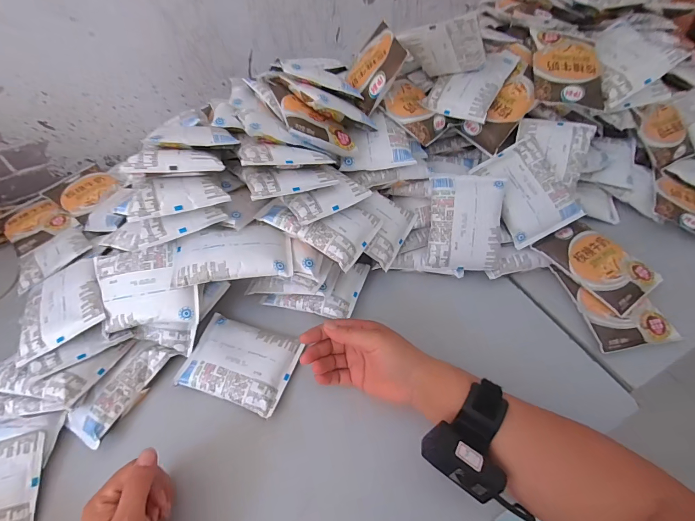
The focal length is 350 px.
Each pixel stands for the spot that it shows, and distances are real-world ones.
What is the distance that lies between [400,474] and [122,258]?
39.5 cm

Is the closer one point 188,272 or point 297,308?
point 188,272

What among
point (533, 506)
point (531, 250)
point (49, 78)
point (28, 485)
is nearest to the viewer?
point (533, 506)

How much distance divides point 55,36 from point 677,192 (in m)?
0.979

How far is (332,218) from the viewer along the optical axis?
41.6 centimetres

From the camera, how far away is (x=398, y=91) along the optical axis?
484 millimetres

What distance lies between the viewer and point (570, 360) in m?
0.427

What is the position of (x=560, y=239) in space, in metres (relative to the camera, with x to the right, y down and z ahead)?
(0.291, -0.029, 0.480)

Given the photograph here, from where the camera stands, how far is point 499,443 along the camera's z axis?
318 millimetres

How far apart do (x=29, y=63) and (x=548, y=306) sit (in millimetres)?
855

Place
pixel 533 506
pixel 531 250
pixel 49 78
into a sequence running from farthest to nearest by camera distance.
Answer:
pixel 49 78 → pixel 531 250 → pixel 533 506

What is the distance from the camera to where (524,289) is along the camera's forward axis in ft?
1.570

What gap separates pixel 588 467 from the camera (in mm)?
294

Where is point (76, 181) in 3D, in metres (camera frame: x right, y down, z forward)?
(-0.459, -0.134, 0.596)

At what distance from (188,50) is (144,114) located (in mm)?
151

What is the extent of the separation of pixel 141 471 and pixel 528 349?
44.3cm

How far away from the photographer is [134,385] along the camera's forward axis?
41.1cm

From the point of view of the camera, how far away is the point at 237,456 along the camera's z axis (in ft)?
1.194

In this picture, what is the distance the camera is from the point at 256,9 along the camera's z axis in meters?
0.660

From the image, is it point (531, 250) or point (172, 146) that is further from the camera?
point (531, 250)

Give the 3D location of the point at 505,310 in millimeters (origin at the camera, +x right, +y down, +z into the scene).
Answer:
(213, 68, 475)

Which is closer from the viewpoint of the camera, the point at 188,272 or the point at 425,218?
the point at 188,272

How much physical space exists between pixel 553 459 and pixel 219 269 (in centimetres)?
36.6
